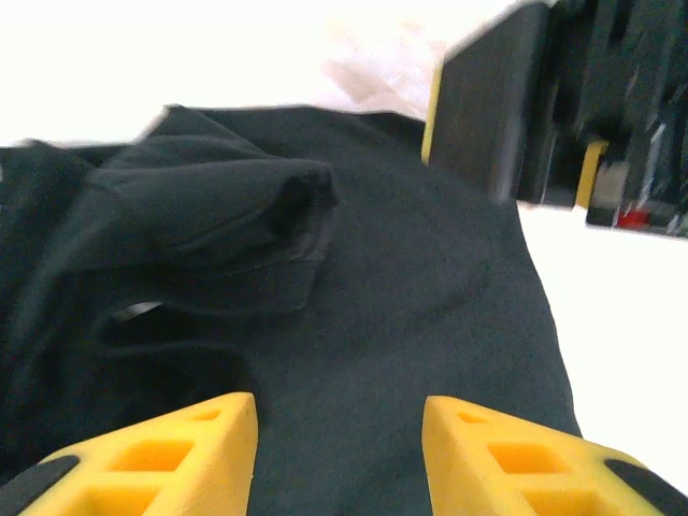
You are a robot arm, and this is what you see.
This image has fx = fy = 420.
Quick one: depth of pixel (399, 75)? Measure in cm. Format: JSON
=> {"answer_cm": 29.8}
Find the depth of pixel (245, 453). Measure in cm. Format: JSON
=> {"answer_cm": 8.5}
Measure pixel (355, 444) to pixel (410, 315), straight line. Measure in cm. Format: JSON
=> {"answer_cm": 7.2}
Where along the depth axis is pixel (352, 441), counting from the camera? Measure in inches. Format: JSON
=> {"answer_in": 7.5}
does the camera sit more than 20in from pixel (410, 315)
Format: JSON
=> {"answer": false}
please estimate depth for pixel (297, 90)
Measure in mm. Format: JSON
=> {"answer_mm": 270}
